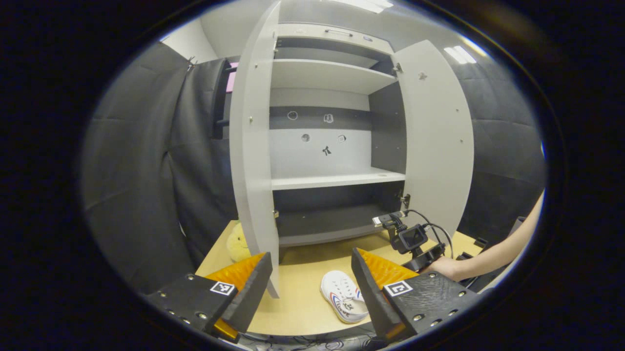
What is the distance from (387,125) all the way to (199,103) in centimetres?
111.7

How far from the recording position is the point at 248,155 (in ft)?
0.593

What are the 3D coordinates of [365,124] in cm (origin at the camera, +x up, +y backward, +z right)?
(29.8, -69.5, 26.4)

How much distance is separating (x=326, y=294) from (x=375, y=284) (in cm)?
34.4

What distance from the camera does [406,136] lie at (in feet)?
1.536

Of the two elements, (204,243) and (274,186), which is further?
(204,243)

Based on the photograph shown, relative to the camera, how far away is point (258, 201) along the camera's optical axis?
8.72 inches

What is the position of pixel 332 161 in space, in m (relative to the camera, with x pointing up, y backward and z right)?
(0.079, -0.687, 0.088)

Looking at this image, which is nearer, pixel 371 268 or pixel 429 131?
pixel 371 268

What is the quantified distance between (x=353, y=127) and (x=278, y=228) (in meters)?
0.595

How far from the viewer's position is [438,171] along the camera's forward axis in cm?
34.4

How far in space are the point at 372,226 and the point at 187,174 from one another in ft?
3.431

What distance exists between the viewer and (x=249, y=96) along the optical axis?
0.542 feet

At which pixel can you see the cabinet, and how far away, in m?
(337,180), 0.433 m

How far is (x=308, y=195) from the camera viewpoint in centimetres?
71.3

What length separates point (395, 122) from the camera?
1.684ft

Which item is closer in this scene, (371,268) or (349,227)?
(371,268)

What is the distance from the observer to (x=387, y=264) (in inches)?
3.89
